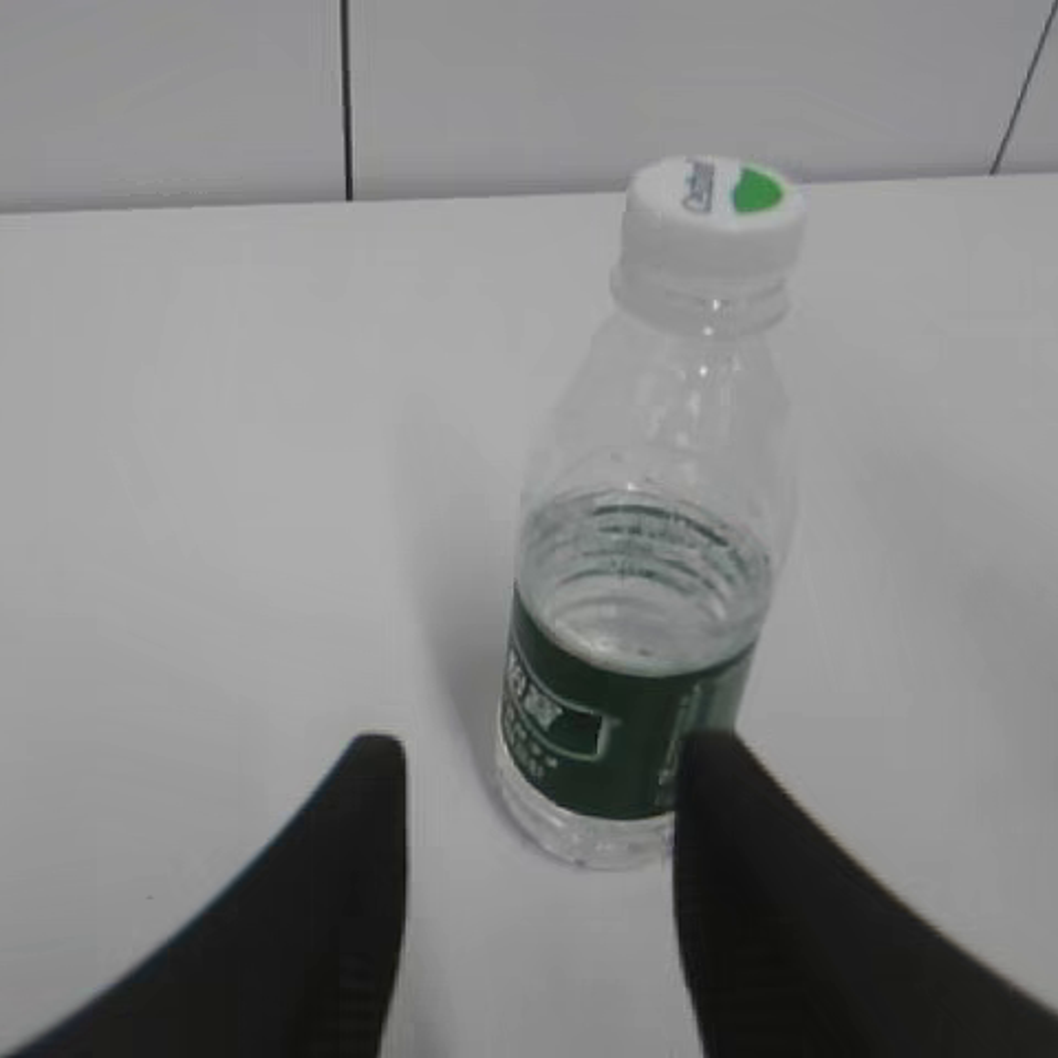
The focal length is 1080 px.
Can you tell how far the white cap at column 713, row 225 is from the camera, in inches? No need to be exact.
7 in, roughly.

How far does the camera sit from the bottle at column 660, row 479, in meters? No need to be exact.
About 0.21 m from the camera.

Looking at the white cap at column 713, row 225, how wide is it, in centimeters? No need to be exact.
Best guess: 3 cm.

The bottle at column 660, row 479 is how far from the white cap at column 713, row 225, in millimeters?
Looks like 53 mm.

